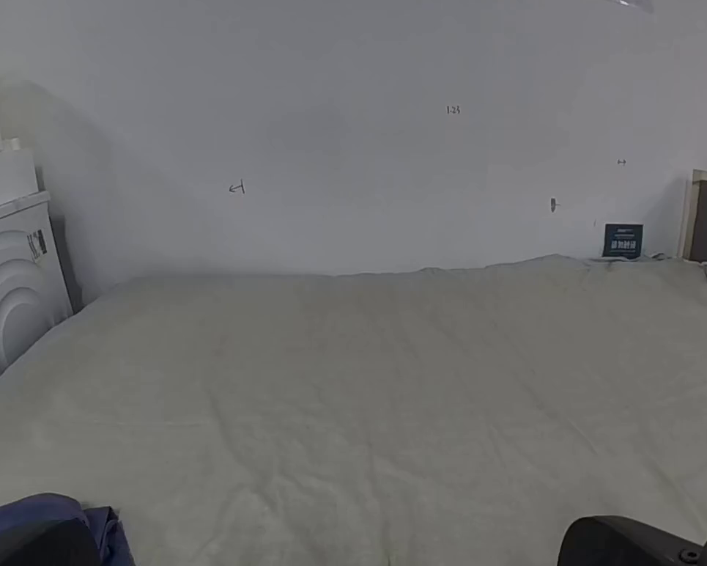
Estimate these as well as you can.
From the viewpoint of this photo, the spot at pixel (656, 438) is 469 mm away.
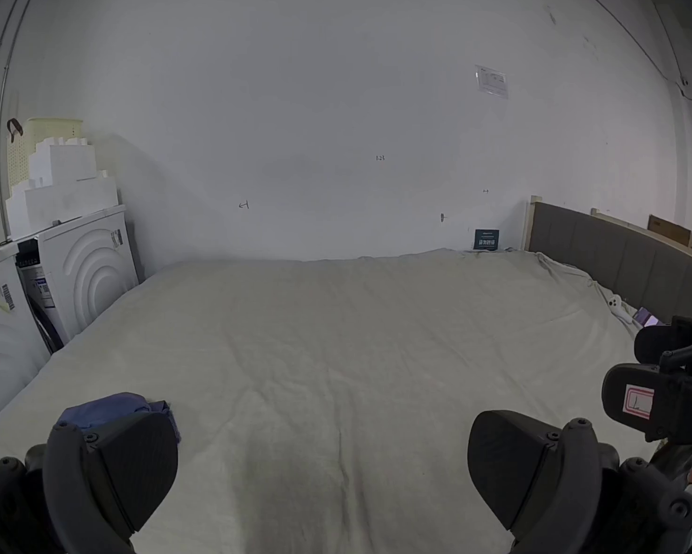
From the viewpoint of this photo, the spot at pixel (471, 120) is 1155 mm away.
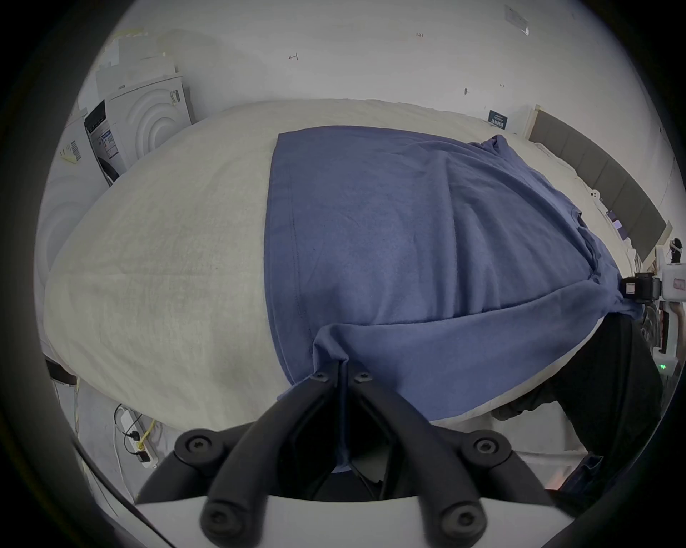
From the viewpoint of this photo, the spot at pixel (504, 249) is 151 mm away.
